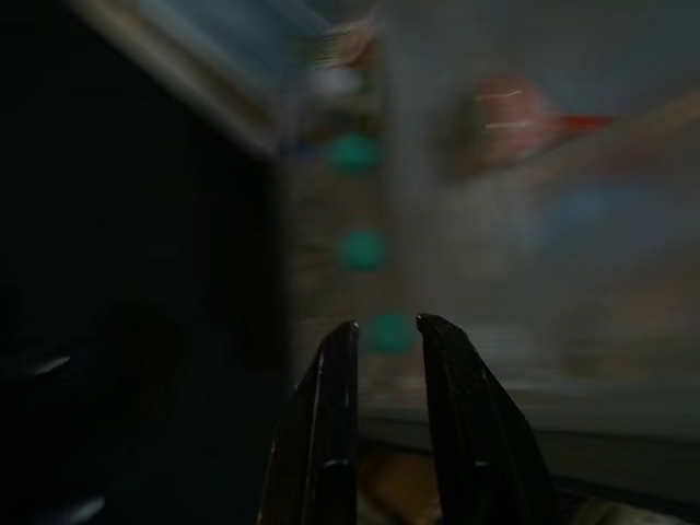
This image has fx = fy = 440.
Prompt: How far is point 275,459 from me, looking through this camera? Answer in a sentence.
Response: It's about 7.1 centimetres away.

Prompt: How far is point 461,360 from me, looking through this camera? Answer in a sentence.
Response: It's about 8.6 centimetres away.

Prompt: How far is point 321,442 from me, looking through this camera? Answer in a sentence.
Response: It's about 7.1 centimetres away.

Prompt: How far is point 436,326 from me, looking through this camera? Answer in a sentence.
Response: It's about 9.7 centimetres away.

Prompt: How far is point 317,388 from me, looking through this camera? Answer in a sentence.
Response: It's about 8.0 centimetres away.

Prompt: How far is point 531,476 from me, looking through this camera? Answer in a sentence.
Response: It's about 6.6 centimetres away.

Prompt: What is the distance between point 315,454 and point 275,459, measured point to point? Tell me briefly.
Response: Best guess: 0.7 centimetres.

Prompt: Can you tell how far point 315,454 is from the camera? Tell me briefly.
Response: 6.9 centimetres.

